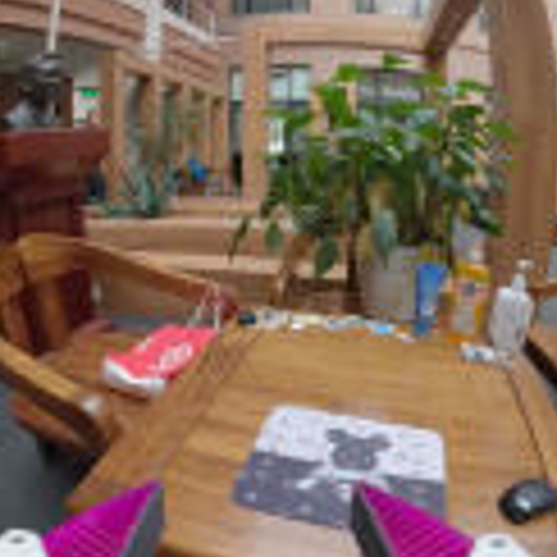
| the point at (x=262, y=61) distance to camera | 4.738 m. |
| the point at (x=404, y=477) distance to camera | 0.438 m. |
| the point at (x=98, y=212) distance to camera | 3.614 m. |
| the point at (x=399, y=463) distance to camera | 0.463 m. |
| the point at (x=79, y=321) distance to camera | 1.915 m. |
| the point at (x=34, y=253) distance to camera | 1.012 m. |
